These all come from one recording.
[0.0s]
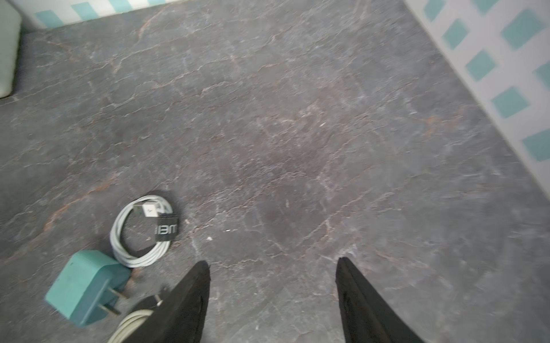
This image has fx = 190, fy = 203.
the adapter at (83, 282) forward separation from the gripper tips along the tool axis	4.0 cm
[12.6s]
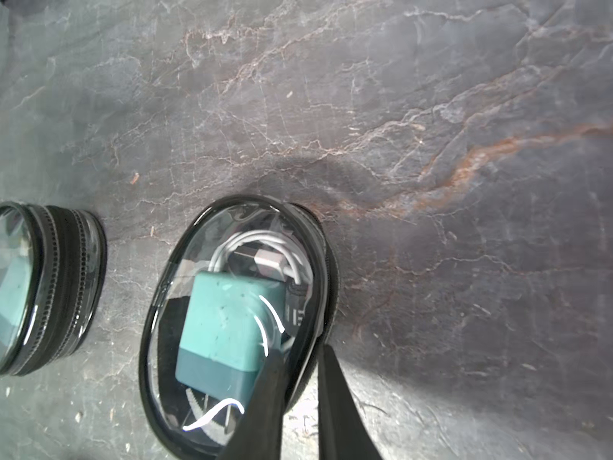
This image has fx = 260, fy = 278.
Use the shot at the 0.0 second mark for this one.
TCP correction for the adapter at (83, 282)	15.9 cm left, then 6.7 cm down
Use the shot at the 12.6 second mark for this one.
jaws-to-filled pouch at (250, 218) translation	2.1 cm left, then 3.9 cm up, then 3.8 cm forward
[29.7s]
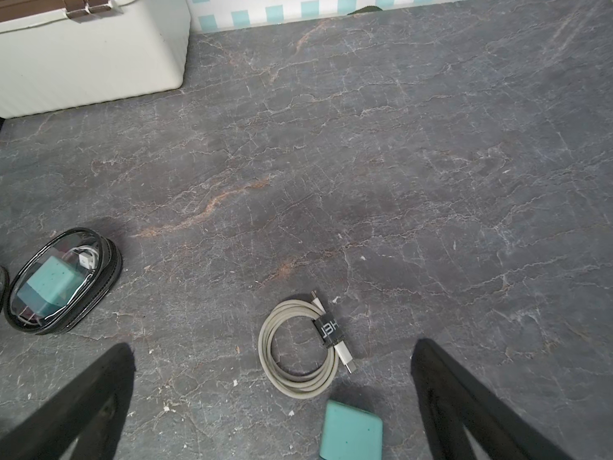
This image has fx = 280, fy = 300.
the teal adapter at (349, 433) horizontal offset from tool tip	5.7 cm right
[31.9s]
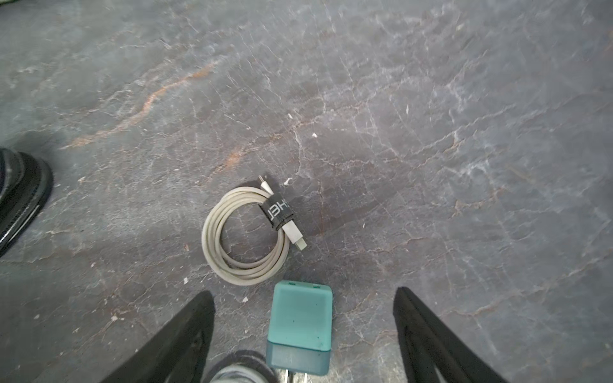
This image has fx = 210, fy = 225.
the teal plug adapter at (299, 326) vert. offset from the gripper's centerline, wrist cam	5.1 cm down
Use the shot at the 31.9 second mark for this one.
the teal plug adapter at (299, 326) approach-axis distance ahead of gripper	2.4 cm
